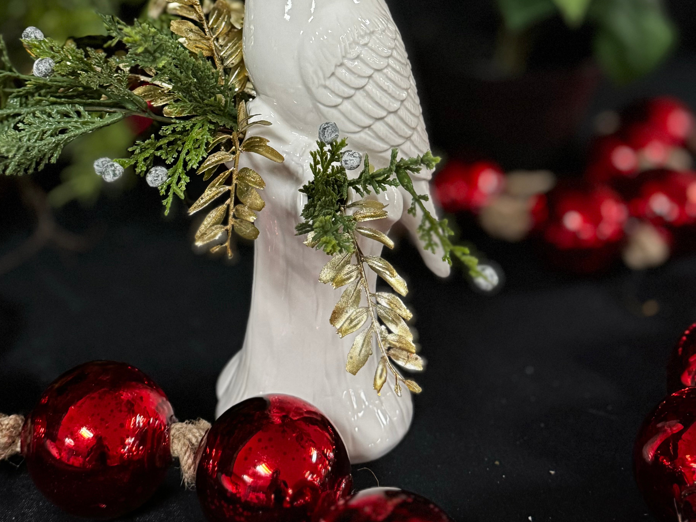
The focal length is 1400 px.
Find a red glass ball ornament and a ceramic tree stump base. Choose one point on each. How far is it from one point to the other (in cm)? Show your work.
Red glass ball ornament: pixel (270, 473), depth: about 44.4 cm
Ceramic tree stump base: pixel (302, 319), depth: about 49.3 cm
Gap across the image: about 4.1 cm
Depth gap = 49.3 - 44.4 = 4.9 cm
Straight-line distance = sqrt(gap across the image^2 + depth gap^2) = sqrt(4.1^2 + 4.9^2) = 6.4 cm
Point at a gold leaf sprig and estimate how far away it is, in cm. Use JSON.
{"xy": [194, 22], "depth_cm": 48.6}
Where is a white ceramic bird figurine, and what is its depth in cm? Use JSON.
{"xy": [303, 90], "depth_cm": 45.9}
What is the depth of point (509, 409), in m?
0.547
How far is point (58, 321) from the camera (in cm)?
59.0
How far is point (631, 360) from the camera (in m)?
0.575
